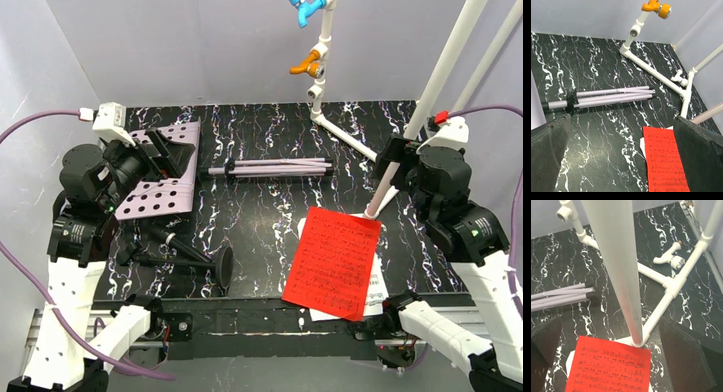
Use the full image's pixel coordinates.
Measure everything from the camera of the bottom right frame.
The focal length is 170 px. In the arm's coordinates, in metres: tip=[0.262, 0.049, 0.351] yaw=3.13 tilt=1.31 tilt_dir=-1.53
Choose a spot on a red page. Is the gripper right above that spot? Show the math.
Red page: pixel (608, 368)
Spot straight below the gripper: (634, 358)
Error right in the image ≈ -0.071 m
Error up in the image ≈ -0.023 m
Image right, in the arm's axes = (cos(yaw), sin(yaw)) = (cos(3.13), sin(3.13)) = (-1.000, 0.012)
Image up, in the arm's axes = (-sin(yaw), cos(yaw)) = (-0.012, -1.000)
Move = error right × image right + error up × image up = -0.071 × (-1.000, 0.012) + (-0.023) × (-0.012, -1.000) = (0.071, 0.022) m
Goal = tip + move = (0.262, 0.049) + (0.071, 0.022) = (0.333, 0.071) m
Distance to move = √(0.071² + 0.022²) = 0.074 m
Lined up (within 0.02 m)? 0.074 ≥ 0.02, so no
